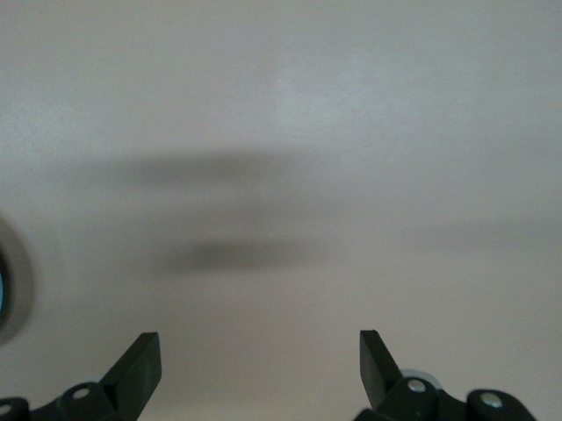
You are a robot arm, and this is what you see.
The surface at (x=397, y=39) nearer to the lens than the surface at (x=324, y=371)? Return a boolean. True
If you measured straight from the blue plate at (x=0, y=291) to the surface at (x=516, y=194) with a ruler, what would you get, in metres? 0.560
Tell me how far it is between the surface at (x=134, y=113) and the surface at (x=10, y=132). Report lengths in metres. 0.130
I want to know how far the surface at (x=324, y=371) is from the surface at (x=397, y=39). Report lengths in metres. 0.366
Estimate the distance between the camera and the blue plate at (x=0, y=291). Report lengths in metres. 0.365
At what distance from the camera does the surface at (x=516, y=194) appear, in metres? 0.352
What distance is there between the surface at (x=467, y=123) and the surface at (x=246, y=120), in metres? 0.221
